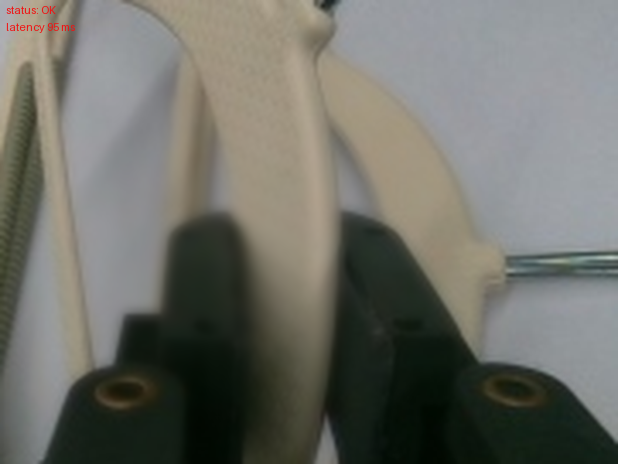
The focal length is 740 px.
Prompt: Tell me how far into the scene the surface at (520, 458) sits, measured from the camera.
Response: 6.4 cm

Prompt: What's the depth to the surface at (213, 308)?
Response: 8.0 cm

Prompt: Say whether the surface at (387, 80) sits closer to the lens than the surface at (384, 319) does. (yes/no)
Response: no

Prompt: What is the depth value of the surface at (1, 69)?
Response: 22.6 cm

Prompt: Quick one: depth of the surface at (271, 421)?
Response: 9.1 cm

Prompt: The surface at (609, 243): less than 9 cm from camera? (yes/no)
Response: no

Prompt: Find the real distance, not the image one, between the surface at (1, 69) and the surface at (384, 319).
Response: 19.1 cm

